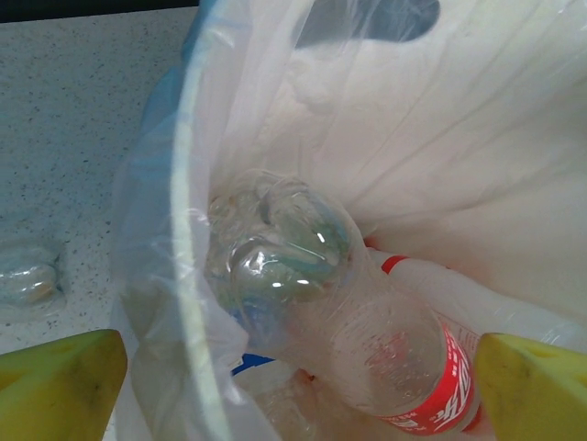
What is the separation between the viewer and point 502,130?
0.758ft

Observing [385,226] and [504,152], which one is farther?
[385,226]

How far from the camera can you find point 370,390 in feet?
0.533

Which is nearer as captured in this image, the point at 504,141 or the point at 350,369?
the point at 350,369

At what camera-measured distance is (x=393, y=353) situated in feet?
0.531

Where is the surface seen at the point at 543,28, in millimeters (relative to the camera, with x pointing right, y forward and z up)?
(132, 187, 101)

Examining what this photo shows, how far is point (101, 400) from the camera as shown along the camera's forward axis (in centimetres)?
8.4

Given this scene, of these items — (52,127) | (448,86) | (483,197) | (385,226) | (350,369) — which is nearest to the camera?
(350,369)

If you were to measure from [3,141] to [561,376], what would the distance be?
1.406 feet

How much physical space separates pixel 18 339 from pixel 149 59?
0.324 meters

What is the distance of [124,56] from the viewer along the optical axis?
16.26 inches

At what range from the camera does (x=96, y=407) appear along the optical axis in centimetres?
8.2

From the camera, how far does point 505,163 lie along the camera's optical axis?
0.800ft

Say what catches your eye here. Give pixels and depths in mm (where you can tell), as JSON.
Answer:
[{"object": "crushed clear bottle", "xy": [27, 279]}, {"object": "red-labelled clear bottle", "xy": [391, 354]}, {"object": "table", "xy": [83, 119], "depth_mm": 366}, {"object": "liner", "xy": [189, 210]}]

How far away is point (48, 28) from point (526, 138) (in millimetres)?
480

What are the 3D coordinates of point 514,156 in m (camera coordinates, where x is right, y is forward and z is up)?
(0.150, 0.240, 0.043)

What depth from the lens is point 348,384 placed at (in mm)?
168
